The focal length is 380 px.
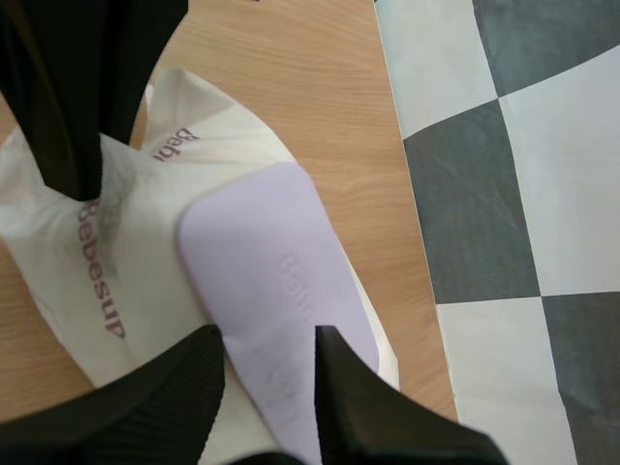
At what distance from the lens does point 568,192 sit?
254mm

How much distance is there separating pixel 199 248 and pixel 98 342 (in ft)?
0.191

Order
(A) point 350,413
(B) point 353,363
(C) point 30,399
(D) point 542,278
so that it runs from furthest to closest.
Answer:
(D) point 542,278 → (C) point 30,399 → (B) point 353,363 → (A) point 350,413

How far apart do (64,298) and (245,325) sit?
71 millimetres

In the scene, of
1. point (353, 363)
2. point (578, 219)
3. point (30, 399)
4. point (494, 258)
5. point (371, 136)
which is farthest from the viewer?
point (371, 136)

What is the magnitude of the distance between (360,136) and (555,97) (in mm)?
141

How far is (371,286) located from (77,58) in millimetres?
233

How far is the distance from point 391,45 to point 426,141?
0.105m

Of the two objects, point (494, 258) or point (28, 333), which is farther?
point (494, 258)

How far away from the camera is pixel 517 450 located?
283 mm

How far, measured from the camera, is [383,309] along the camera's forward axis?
0.289 meters

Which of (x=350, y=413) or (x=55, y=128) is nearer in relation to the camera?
(x=350, y=413)

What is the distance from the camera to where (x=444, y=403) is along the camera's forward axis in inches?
12.24

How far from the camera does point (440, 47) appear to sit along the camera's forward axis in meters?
0.316

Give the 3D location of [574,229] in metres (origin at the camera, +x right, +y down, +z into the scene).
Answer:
(0.177, -0.005, 0.251)

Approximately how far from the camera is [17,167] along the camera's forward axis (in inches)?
5.11

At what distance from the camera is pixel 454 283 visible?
318mm

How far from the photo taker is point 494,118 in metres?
0.291

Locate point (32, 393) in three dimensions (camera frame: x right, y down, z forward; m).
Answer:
(-0.117, 0.066, 0.155)

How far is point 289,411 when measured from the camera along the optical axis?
4.63 inches

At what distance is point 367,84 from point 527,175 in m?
0.153

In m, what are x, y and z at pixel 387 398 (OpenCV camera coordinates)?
(0.014, 0.030, 0.068)

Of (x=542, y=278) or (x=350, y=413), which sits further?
(x=542, y=278)
